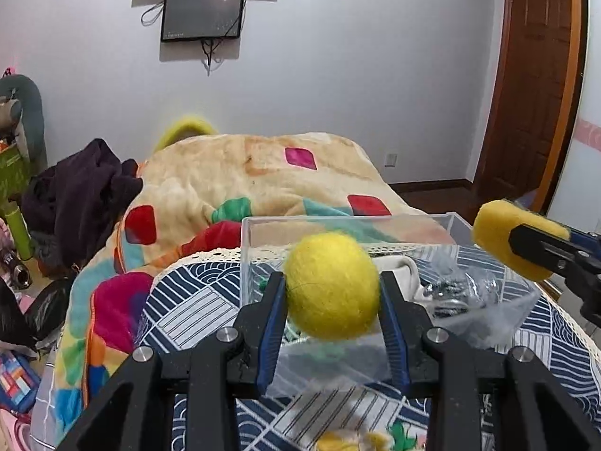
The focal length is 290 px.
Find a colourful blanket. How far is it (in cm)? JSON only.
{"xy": [239, 175], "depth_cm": 68.3}
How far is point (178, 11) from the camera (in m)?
0.977
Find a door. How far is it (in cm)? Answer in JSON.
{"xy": [537, 90], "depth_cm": 155.9}
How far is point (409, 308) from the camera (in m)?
0.092
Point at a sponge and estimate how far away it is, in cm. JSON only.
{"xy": [499, 232], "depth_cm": 15.6}
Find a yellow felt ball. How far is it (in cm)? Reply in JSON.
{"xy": [331, 285], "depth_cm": 10.4}
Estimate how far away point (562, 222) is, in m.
1.060
